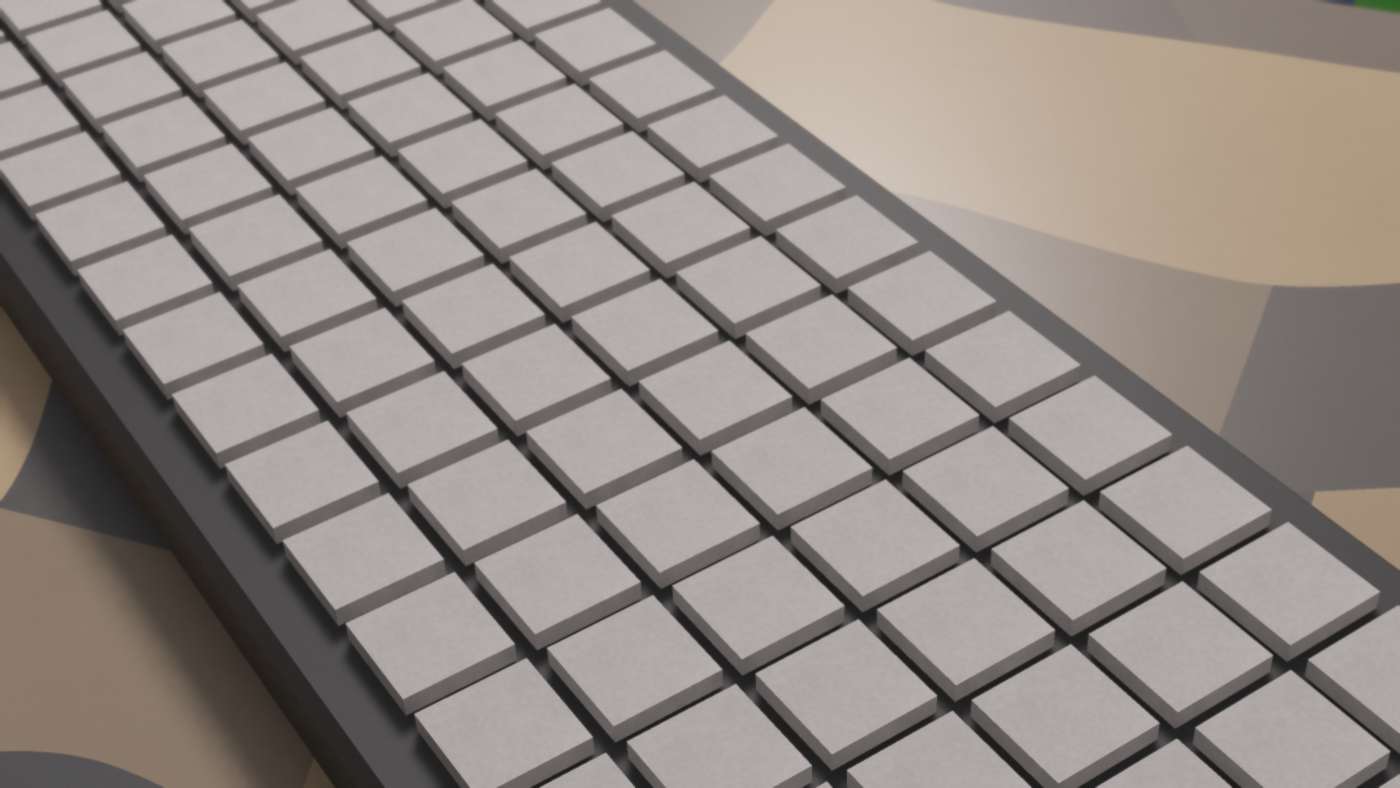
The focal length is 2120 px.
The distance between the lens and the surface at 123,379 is thirty-two centimetres.
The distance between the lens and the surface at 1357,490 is thirty-one centimetres.
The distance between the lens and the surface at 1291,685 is twenty-six centimetres.
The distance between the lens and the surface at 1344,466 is thirty-one centimetres.
